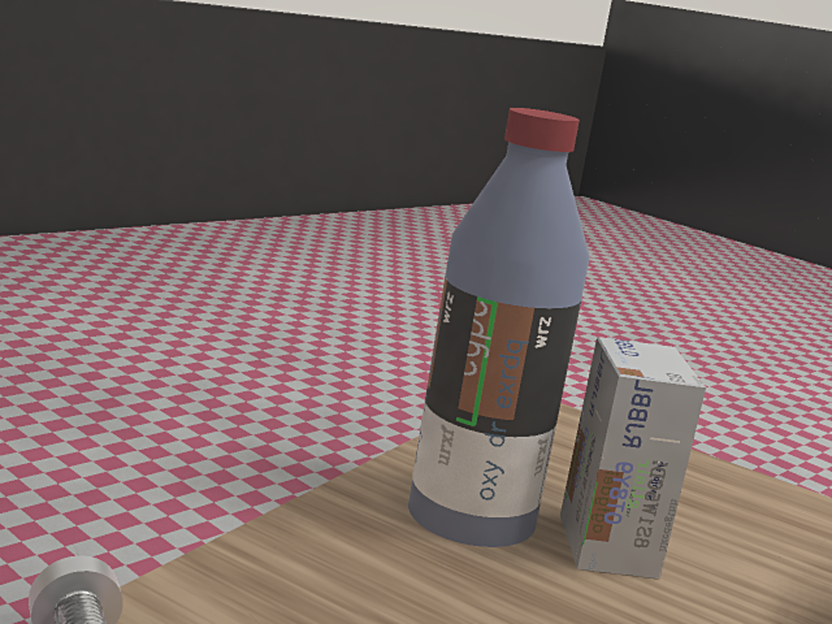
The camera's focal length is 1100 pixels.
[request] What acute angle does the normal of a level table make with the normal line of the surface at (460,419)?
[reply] Approx. 90 deg.
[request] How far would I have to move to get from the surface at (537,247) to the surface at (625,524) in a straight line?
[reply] Approx. 12.9 cm.
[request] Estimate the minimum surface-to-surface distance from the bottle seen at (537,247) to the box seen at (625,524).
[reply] Approx. 1.3 cm.
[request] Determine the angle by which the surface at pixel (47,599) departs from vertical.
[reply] Approx. 0 deg.
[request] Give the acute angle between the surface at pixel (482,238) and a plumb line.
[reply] Approx. 25 deg.
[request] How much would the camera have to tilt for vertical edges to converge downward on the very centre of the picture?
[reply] Approx. 73 deg.
